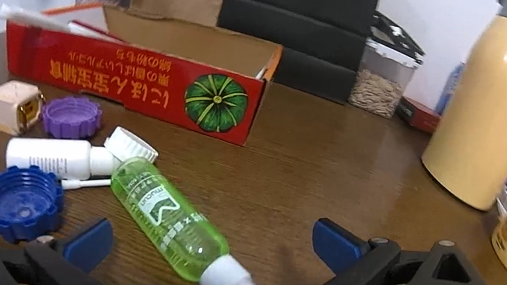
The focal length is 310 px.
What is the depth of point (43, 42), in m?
0.30
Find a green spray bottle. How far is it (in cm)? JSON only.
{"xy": [189, 242], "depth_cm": 15.2}
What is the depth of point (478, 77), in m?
0.28
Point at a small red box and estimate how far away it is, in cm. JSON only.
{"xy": [412, 112], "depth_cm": 50.6}
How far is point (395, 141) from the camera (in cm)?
42.4
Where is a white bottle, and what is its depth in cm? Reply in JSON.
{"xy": [70, 159], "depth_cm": 19.3}
